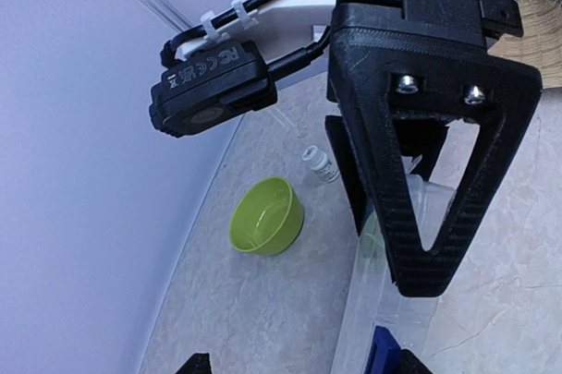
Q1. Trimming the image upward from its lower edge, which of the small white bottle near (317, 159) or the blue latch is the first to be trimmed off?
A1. the blue latch

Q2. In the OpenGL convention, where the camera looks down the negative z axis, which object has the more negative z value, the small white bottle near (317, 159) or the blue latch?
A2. the small white bottle

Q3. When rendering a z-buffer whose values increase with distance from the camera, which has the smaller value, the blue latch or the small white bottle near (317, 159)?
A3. the blue latch

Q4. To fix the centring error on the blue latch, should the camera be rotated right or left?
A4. right

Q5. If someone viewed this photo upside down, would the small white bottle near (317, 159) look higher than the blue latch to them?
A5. no

